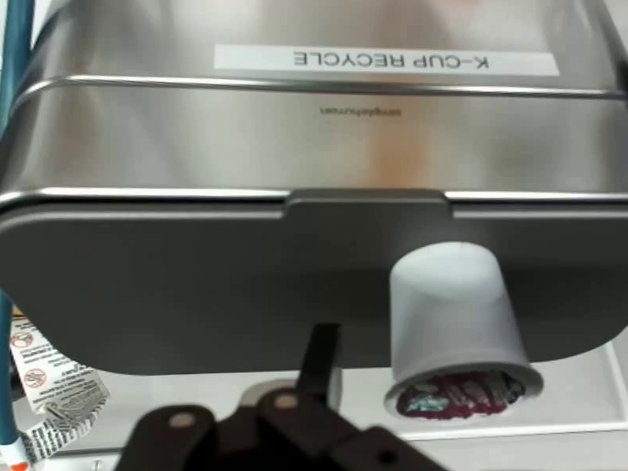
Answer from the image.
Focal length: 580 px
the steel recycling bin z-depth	18 centimeters
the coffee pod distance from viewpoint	17 centimeters
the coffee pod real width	4 centimeters
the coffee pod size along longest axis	6 centimeters
